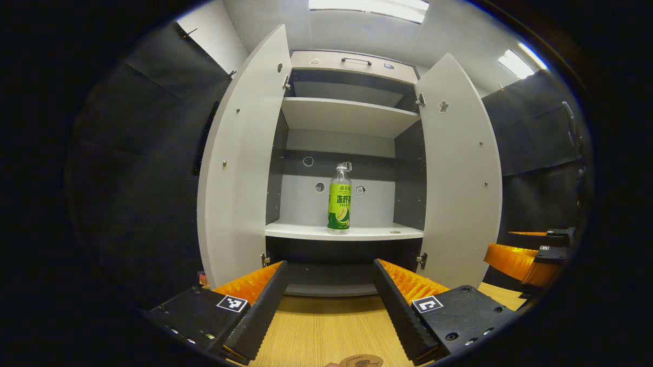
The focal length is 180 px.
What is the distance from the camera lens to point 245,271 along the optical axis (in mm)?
248

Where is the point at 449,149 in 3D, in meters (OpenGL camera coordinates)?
(0.300, 0.097, -0.337)

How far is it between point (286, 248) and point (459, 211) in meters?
0.582

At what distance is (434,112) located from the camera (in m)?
0.387

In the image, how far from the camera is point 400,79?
18.78 inches

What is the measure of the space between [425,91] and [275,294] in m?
0.645

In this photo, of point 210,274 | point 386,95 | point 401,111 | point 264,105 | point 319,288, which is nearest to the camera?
point 210,274

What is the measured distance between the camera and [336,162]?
68.9 cm

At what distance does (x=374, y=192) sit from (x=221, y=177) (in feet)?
1.962

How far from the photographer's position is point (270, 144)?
16.00 inches

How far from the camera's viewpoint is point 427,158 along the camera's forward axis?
1.462 feet

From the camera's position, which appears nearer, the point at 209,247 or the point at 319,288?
the point at 209,247

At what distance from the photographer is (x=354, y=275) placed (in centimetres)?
48.5

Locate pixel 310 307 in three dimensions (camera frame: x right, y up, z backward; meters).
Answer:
(-0.056, -0.449, -0.418)

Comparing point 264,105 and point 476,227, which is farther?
point 264,105

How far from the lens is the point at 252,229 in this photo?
0.309m

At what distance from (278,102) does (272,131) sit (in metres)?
0.107

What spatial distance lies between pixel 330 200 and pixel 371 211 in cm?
30.1

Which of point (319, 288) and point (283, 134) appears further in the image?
point (283, 134)

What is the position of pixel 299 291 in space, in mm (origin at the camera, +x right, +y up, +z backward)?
(-72, -317, -363)

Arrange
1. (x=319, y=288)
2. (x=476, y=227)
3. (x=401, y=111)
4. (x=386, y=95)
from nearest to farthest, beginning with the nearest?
(x=476, y=227), (x=319, y=288), (x=401, y=111), (x=386, y=95)

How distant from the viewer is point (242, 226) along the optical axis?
10.20 inches

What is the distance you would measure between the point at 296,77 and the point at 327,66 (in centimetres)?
12.6
